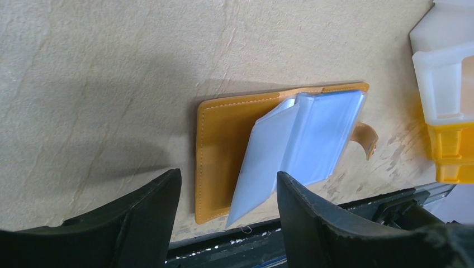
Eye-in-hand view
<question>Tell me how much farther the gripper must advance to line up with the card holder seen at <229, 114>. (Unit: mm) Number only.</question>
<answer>27</answer>
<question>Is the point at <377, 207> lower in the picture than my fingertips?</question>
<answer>Yes.</answer>
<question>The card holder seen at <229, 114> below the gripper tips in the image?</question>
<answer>No.</answer>
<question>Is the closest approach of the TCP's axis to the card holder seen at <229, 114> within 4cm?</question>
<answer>Yes.</answer>
